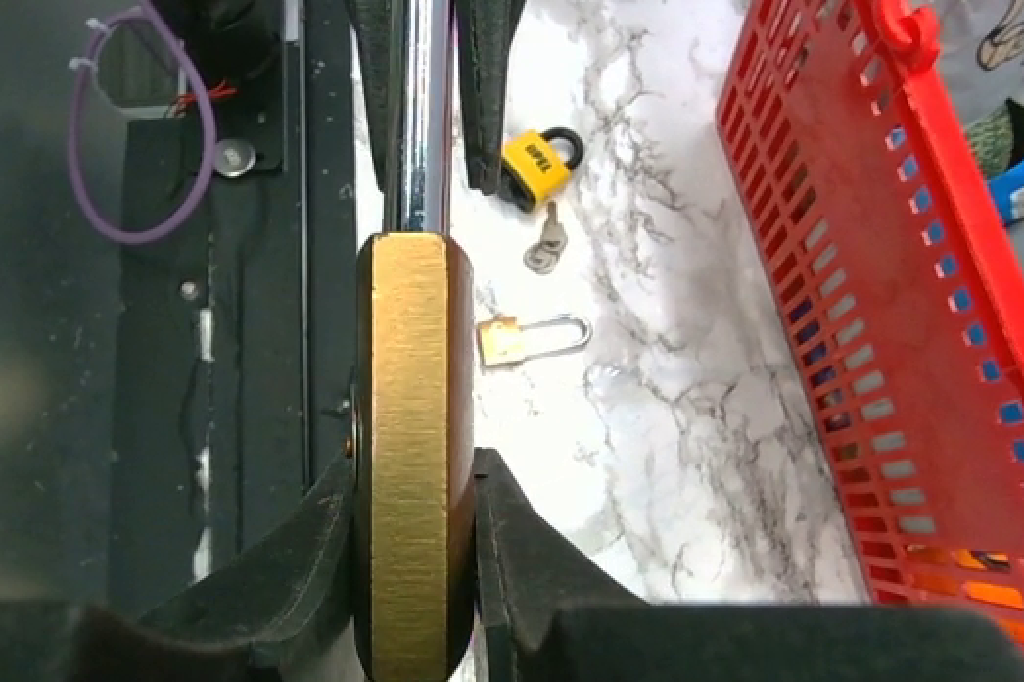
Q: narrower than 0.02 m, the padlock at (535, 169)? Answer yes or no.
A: no
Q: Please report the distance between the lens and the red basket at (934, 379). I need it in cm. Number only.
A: 34.8
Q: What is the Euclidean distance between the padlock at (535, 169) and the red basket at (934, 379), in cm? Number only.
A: 27.2
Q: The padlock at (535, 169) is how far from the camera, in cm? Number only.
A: 51.5
